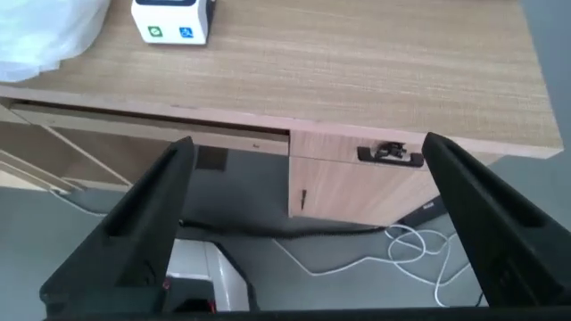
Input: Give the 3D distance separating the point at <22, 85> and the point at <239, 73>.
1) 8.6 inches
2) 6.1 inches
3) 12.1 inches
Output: 3
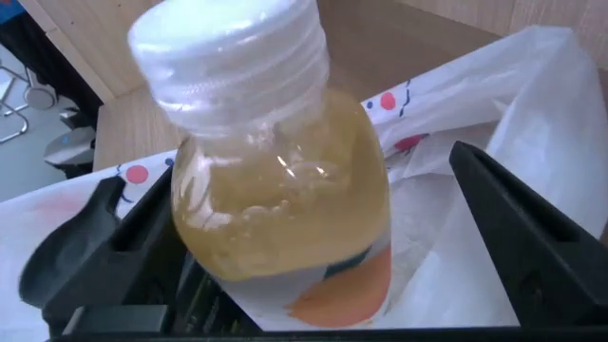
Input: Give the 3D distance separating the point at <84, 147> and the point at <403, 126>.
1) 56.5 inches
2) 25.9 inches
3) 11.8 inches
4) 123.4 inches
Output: 1
